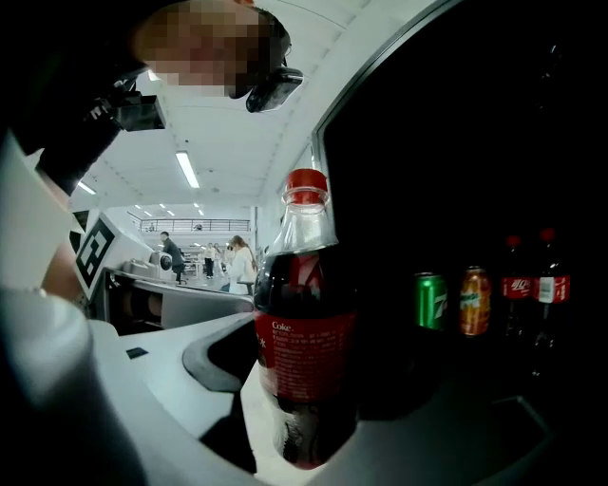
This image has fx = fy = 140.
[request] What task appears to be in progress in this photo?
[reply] A gripper appears to be handling a bottle of cola near other drinks.
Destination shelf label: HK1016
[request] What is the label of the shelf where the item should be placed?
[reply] Shelf label HK1016
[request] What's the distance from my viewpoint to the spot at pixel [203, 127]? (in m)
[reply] 1.56 m
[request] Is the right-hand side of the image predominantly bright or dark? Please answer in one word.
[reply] Dark
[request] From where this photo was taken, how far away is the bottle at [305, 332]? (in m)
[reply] 0.07 m
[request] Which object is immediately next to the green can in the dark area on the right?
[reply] An orange can is next to the green can.
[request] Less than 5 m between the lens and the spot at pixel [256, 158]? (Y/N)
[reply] Y
